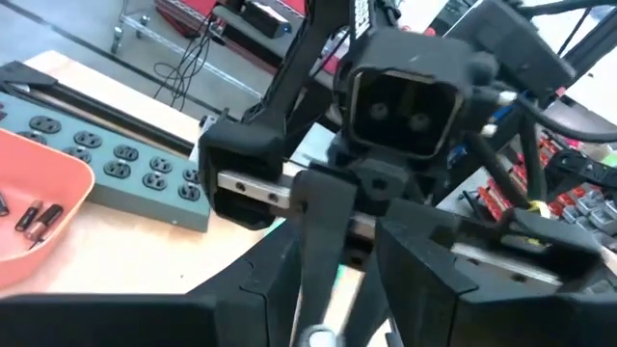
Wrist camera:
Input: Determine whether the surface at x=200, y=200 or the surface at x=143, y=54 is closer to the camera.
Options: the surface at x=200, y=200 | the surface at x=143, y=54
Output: the surface at x=200, y=200
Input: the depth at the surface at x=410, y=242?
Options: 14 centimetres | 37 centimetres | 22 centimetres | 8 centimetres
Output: 8 centimetres
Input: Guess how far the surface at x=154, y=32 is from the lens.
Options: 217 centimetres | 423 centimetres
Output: 217 centimetres
